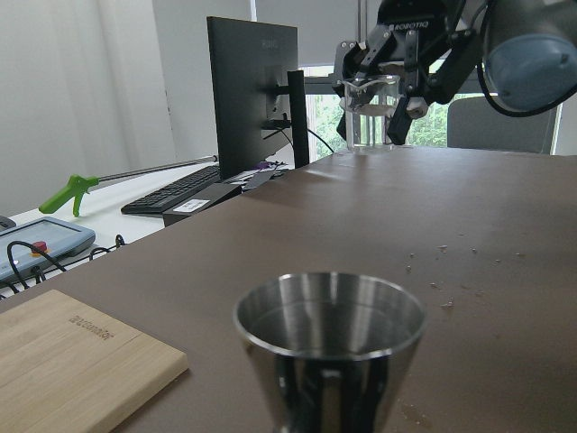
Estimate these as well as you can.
[INFO] camera range to point x=37, y=241: 89.8cm
[INFO] camera range to point x=398, y=161: 107.3cm
[INFO] camera range to point x=39, y=244: 82.1cm
[INFO] camera range to point x=464, y=152: 111.2cm
[INFO] camera range to point x=141, y=313: 48.7cm
